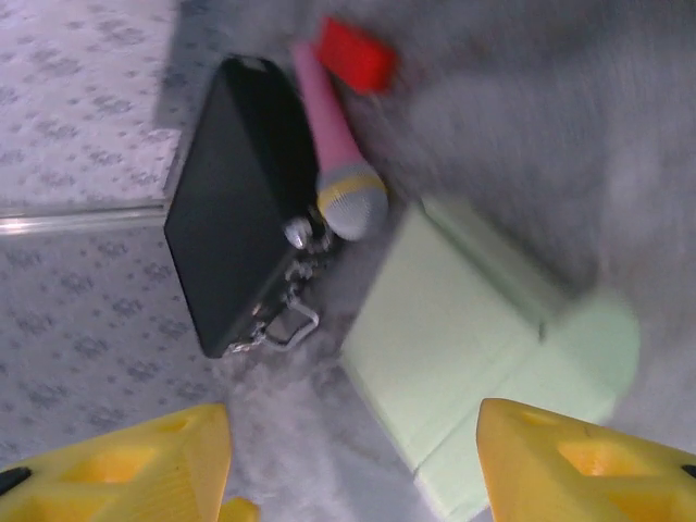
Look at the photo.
In gripper-forward terms, how far away is the card at (457, 348) from the tips?
1: 123 mm
2: 88 mm

1: 123 mm

Within 40 mm, is the end effector aimed at the card at (457, 348)?
1: Yes
2: No

2: No

